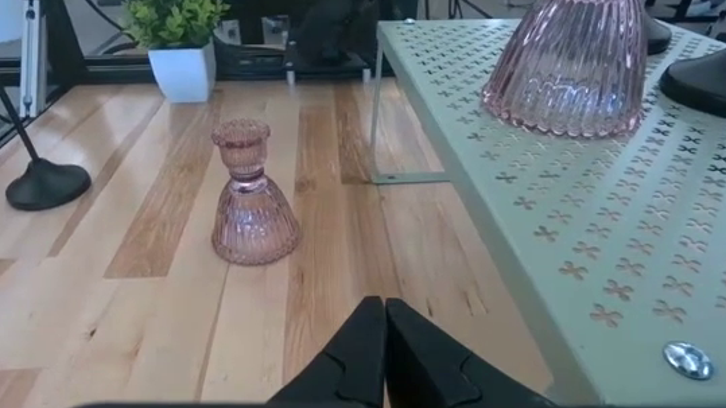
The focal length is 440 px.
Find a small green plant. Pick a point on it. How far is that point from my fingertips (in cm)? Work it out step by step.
Where the fingertips would meet: pixel (385, 316), depth: about 10.9 cm
Small green plant: pixel (173, 22), depth: about 48.5 cm
Forward = object depth - fingertip depth = 48.5 - 10.9 = 37.6 cm
Right of the fingertips: about -19.9 cm
Down from the fingertips: about -26.2 cm
Total distance = sqrt(forward^2 + right^2 + down^2) = sqrt(37.6^2 + (-19.9)^2 + (-26.2)^2) = 50.0 cm
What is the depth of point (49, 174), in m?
0.39
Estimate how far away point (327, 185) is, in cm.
40.5
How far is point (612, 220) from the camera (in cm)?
13.3
